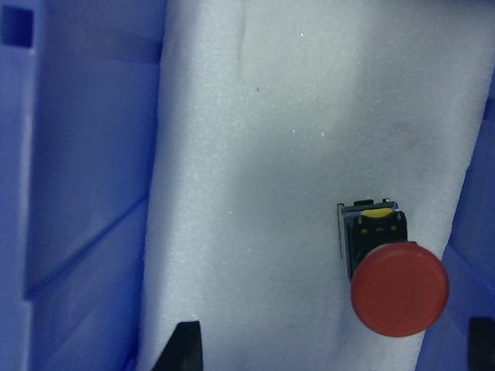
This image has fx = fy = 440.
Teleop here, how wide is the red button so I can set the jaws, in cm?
3.7 centimeters
